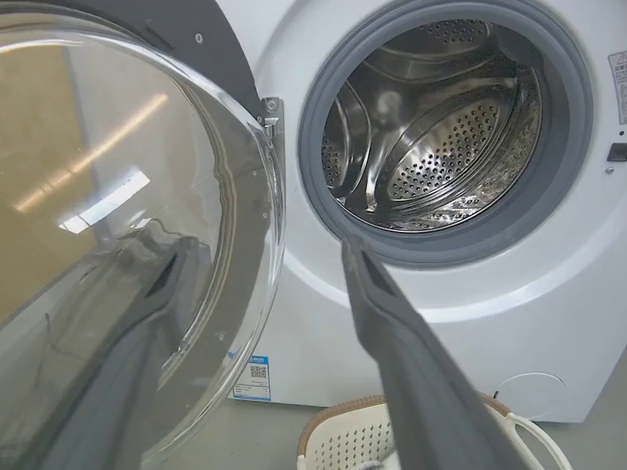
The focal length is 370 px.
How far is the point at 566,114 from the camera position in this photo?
16.80 inches

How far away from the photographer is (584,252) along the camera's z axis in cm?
49.3

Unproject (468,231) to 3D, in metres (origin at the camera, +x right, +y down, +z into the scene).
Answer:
(0.210, -0.004, 0.519)

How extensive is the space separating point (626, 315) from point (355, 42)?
20.25 inches

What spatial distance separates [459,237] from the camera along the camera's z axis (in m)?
0.518

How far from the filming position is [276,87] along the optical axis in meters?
0.419

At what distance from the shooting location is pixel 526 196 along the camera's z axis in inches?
19.29

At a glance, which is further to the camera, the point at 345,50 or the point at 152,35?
the point at 345,50

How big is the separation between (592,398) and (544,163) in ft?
1.319

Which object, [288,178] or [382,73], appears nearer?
[288,178]

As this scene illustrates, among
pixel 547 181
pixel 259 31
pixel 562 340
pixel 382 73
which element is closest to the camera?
pixel 259 31

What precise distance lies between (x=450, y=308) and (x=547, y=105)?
28.9 cm

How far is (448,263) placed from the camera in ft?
1.692

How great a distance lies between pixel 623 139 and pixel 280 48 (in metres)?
0.405

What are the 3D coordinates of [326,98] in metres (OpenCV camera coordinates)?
(0.015, -0.158, 0.421)

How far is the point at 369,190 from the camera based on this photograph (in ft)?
2.846

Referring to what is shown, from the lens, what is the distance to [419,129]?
79.0 centimetres

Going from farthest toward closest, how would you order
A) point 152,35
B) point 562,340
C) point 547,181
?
point 562,340 > point 547,181 > point 152,35

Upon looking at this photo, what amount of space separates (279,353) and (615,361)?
0.501 m

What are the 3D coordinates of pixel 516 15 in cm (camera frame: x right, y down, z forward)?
(20.6, -22.4, 37.5)

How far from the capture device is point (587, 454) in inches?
24.08

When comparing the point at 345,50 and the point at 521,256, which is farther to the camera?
the point at 521,256

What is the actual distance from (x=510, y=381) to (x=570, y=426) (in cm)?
18.5
